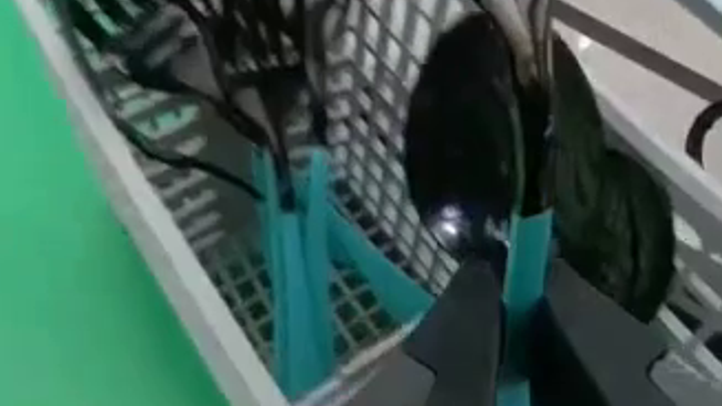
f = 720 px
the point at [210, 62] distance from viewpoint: 19 centimetres
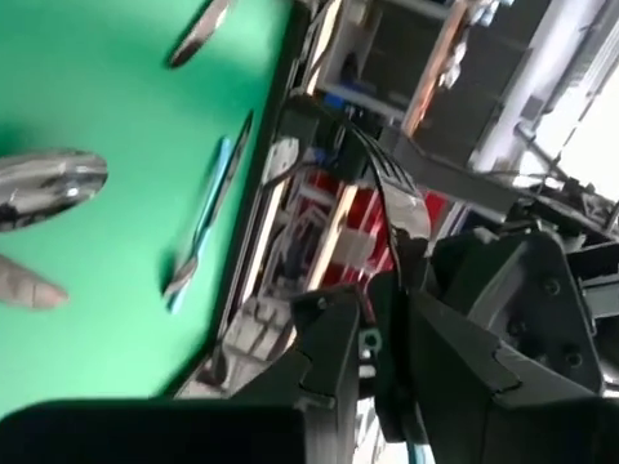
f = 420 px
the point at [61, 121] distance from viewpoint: 21 centimetres
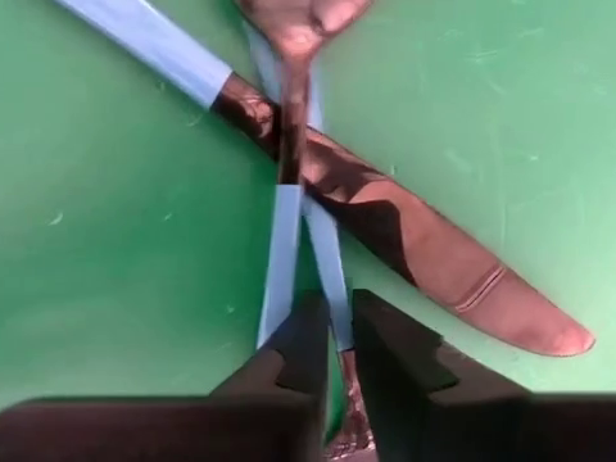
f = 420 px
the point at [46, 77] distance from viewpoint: 8 centimetres
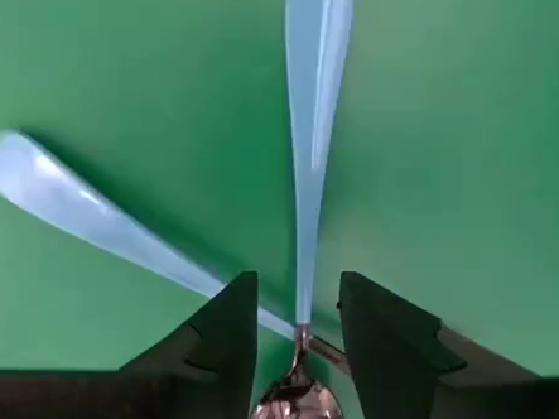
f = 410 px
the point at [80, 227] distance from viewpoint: 12 centimetres
